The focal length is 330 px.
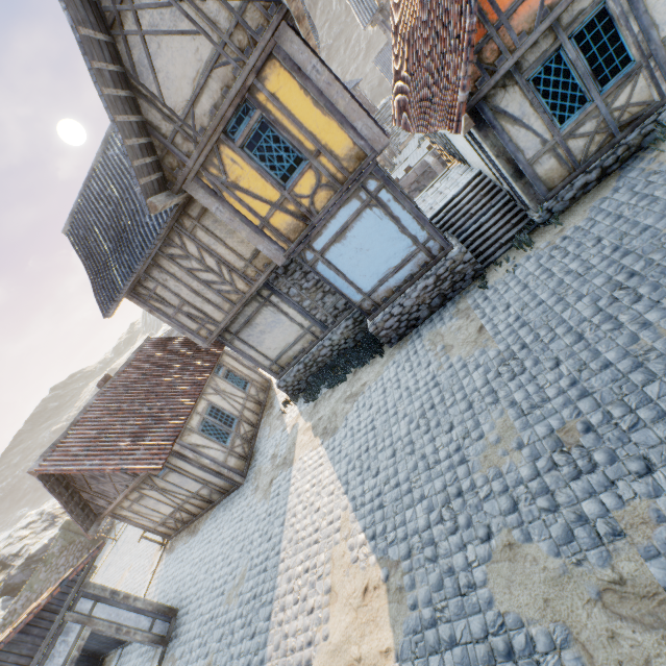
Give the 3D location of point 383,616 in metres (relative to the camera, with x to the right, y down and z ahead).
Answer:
(0.81, 4.56, 5.37)

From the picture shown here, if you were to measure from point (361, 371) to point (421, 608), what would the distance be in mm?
6351

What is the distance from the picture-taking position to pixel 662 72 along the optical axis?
6.43 meters

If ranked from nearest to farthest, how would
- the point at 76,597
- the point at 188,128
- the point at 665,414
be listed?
the point at 665,414
the point at 188,128
the point at 76,597

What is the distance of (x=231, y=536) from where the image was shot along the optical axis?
10.8m

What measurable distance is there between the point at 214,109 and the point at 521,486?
9094mm

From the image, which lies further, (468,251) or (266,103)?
(468,251)

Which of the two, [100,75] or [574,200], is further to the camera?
[574,200]

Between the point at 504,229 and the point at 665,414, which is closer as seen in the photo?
the point at 665,414

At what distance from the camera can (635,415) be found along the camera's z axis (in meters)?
4.37

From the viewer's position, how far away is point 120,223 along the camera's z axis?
10.2 metres

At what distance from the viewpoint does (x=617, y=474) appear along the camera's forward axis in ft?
13.6

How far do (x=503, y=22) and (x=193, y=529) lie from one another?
17.7 m

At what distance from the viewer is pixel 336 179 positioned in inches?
311

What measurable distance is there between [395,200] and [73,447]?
13137 millimetres

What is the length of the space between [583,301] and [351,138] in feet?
18.9

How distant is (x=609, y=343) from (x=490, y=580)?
12.8ft

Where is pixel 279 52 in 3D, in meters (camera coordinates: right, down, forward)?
(-1.06, -5.58, 6.63)

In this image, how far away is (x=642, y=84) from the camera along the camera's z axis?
21.6ft

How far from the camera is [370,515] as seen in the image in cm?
682

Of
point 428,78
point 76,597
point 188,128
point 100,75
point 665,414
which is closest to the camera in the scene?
point 665,414

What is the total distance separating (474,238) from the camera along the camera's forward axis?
9013 millimetres

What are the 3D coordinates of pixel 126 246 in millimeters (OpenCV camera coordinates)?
(-6115, -2564, 9888)
